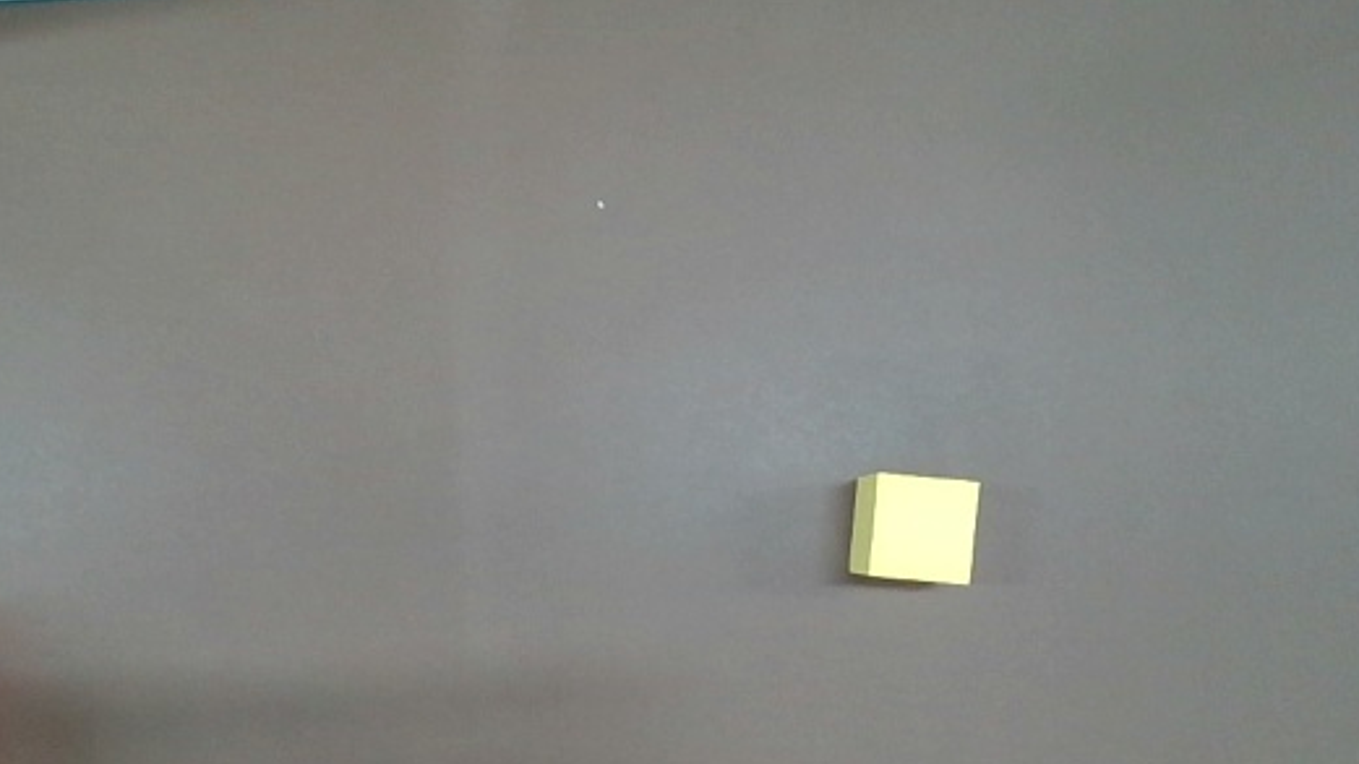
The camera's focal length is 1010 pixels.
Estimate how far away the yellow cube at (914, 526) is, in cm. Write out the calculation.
Real size ≈ 6.4 cm
Edges: (909, 581), (919, 474)
Apparent size = sqrt((919 - 909)^2 + (581 - 474)^2) = 107 px
Distance = focal length * real size / apparent size = 1010 * 6.4 / 107 = 60.4 cm
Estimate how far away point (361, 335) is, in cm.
67.5
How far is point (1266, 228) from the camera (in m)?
0.641
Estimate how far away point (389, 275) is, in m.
0.674
